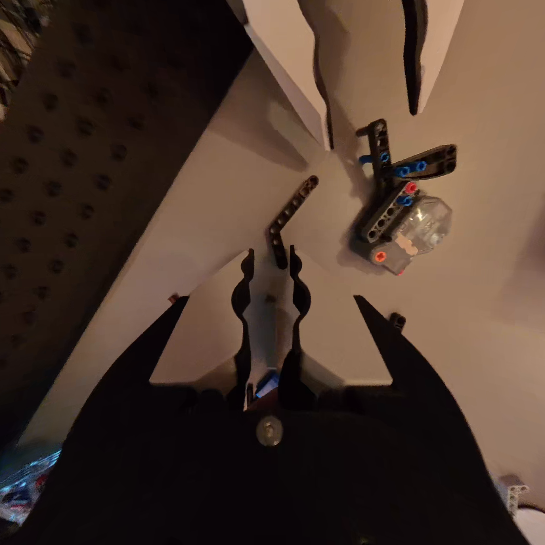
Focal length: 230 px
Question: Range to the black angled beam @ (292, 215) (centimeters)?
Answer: About 15.6 cm

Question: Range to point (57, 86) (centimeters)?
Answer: About 13.3 cm

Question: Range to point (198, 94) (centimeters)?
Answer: About 13.9 cm

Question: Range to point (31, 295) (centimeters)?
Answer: About 15.4 cm

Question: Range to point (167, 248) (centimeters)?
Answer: About 16.6 cm

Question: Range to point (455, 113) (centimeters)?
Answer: About 14.6 cm

